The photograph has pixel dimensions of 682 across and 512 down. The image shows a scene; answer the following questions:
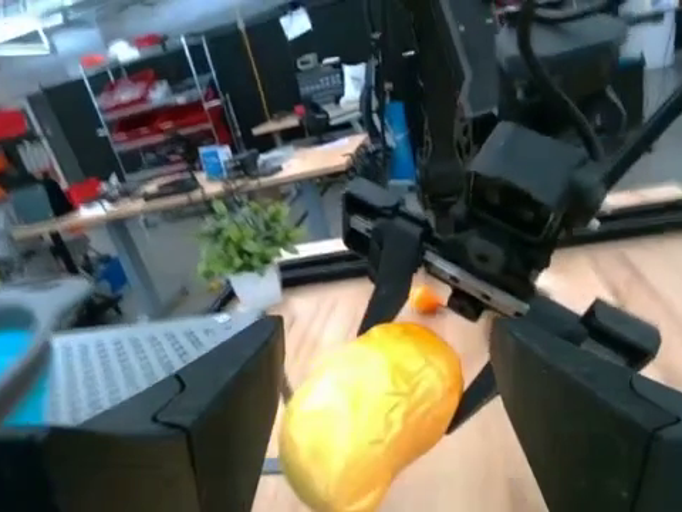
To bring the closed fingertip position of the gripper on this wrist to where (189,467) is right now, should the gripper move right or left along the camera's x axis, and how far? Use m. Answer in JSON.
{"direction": "left", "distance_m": 0.031}

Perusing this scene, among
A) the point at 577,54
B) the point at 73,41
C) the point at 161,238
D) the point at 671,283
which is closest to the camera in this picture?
the point at 577,54

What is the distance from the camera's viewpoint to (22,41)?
15.219ft

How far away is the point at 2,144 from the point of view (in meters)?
2.527

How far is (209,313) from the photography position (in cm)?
70.8

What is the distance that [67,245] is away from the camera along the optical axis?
9.490 feet

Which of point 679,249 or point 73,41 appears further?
point 73,41

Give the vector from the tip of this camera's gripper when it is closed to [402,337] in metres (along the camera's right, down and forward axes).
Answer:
(0.016, 0.017, 0.097)

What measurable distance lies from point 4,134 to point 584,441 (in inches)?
123.76

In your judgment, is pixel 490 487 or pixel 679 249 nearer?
pixel 490 487

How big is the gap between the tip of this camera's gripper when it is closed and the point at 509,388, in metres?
0.028

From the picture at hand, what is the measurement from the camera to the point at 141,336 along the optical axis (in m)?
0.347

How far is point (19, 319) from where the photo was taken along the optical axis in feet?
0.744

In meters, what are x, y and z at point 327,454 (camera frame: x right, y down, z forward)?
(-0.005, 0.073, 0.168)

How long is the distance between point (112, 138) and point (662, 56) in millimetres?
5122

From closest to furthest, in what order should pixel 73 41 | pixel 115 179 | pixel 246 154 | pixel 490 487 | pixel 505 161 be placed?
pixel 505 161, pixel 490 487, pixel 246 154, pixel 115 179, pixel 73 41

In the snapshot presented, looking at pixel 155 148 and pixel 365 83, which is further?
pixel 155 148

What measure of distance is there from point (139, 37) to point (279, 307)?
16.553 feet

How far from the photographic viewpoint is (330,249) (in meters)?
0.811

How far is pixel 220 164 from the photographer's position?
7.564 ft

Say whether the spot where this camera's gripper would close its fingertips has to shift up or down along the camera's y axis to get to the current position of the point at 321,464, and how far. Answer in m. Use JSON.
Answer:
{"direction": "down", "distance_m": 0.056}

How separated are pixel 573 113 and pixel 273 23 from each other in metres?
5.003

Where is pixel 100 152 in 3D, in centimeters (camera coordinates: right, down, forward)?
(-260.1, -111.2, 500.1)

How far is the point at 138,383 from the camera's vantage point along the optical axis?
286 millimetres

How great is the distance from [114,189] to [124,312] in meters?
0.953

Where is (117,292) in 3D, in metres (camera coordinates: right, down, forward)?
(-1.569, 0.255, 3.241)

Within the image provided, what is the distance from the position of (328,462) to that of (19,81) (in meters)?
5.940
